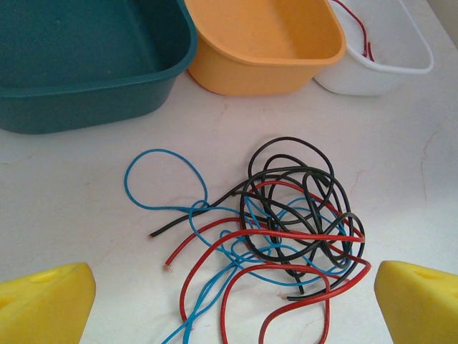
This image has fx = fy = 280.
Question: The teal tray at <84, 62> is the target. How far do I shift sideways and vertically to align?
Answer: 125 mm to the left; 53 mm up

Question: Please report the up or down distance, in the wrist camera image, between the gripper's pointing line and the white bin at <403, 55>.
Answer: 50 mm up

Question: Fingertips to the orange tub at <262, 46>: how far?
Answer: Around 297 mm

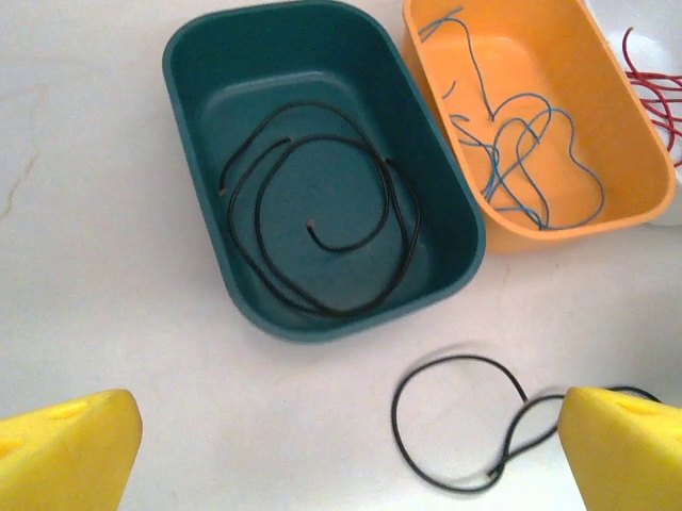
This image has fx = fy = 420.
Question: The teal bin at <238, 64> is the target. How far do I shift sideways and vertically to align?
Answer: 86 mm to the left; 65 mm up

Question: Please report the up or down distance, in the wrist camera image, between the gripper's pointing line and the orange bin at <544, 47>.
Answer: 79 mm up

